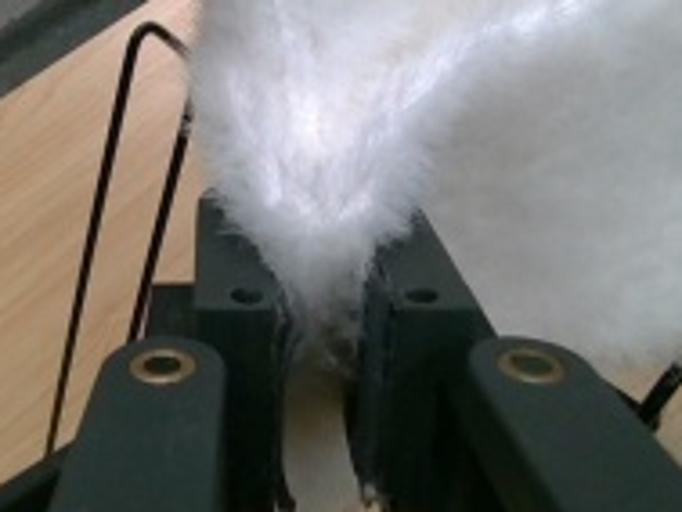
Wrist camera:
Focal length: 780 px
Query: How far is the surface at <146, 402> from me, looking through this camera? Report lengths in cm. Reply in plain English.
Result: It's roughly 6.4 cm from the lens.
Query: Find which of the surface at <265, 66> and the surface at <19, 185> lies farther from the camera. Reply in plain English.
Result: The surface at <19, 185> is the farther one.
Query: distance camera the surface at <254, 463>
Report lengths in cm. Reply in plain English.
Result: Roughly 8.0 cm from the viewpoint.
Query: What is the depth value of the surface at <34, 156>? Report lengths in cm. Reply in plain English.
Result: 41.5 cm from the camera.
